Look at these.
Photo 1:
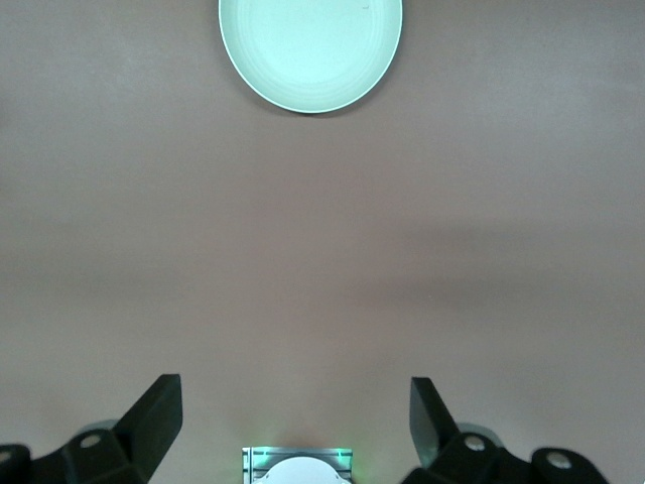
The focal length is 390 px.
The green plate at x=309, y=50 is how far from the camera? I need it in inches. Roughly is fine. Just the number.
20
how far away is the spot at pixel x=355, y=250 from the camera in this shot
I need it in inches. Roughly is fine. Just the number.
23
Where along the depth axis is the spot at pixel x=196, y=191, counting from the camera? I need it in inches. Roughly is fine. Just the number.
22
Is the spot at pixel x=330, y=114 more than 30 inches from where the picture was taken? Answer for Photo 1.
No.
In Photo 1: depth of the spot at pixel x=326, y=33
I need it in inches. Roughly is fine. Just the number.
20
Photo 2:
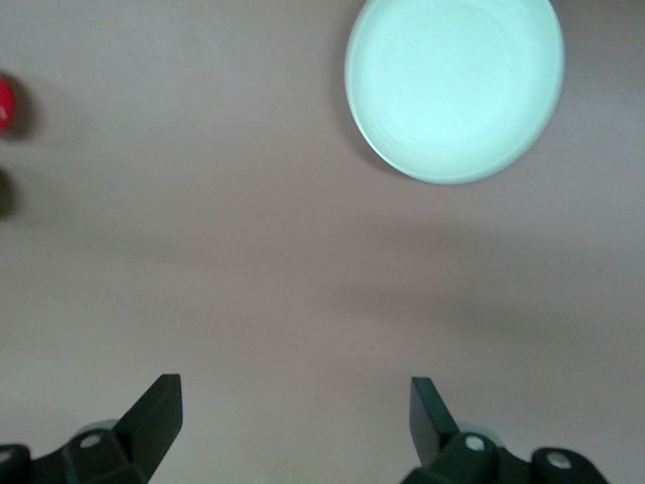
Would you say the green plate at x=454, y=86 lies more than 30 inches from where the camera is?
No.
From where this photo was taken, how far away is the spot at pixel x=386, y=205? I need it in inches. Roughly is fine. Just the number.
19
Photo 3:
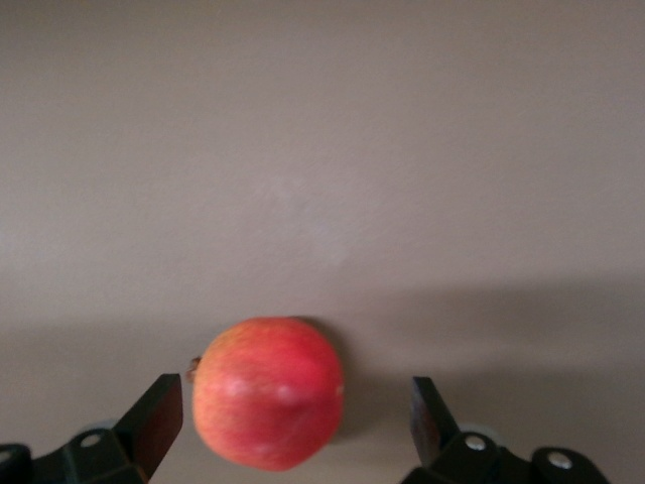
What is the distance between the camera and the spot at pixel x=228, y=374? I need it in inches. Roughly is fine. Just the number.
7
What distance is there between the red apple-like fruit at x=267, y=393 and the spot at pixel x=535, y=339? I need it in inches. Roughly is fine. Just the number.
6
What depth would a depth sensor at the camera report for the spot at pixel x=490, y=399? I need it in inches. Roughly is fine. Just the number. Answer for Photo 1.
27
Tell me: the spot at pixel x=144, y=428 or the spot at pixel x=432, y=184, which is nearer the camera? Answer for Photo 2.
spot at pixel x=144, y=428
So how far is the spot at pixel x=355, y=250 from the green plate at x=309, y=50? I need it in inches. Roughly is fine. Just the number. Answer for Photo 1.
11
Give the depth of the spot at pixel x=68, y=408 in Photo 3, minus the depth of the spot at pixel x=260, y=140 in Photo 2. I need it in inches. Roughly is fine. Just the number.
-7
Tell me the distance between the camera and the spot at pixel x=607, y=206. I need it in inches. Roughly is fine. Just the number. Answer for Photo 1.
23
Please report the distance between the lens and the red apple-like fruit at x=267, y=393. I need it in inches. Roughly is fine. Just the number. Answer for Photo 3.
7
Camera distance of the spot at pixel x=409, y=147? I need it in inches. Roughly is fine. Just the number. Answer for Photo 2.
18
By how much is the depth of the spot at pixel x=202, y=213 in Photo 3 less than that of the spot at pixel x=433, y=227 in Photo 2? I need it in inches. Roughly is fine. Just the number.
9
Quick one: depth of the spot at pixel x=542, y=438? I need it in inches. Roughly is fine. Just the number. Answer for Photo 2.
22
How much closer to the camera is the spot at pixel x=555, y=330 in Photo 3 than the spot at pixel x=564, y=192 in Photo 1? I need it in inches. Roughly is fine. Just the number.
14
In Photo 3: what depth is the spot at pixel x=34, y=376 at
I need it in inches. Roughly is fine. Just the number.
11
